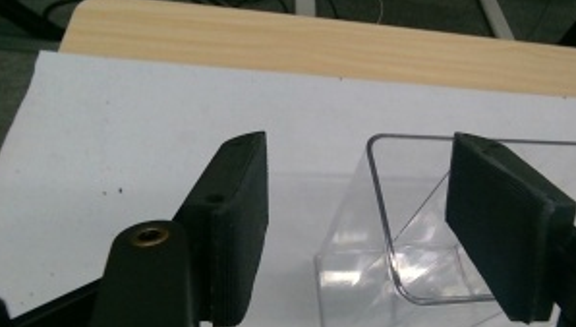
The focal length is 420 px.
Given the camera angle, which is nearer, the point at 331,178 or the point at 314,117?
the point at 331,178

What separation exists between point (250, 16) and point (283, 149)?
16.0 centimetres

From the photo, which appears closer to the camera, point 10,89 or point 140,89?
point 140,89

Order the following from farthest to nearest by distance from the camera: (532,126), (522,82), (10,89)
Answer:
(10,89)
(522,82)
(532,126)

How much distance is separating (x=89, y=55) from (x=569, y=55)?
450 millimetres

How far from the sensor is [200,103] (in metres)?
0.281

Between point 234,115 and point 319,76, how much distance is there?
0.243 ft

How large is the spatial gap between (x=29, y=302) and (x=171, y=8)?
25.1 cm

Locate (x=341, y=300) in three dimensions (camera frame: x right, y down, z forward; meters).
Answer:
(0.028, 0.072, 0.218)

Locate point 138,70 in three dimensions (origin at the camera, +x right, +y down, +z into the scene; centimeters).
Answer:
(-9.9, -6.2, 29.1)

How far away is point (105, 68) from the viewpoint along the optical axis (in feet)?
0.942

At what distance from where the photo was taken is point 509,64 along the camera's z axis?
386 millimetres

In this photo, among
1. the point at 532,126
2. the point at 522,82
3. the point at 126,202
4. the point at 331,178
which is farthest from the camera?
the point at 522,82

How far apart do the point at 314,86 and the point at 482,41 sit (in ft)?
0.687

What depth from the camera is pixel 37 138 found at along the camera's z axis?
25.0 cm

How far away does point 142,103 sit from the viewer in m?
0.275

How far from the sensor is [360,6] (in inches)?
55.55

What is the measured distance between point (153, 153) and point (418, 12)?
1.412m

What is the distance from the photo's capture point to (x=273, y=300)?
0.214m

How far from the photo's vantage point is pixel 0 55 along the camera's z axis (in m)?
1.111

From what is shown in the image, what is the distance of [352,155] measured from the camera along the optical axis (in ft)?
0.895

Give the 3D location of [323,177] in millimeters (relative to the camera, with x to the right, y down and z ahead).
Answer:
(23, 8, 261)

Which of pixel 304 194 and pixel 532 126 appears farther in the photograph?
pixel 532 126
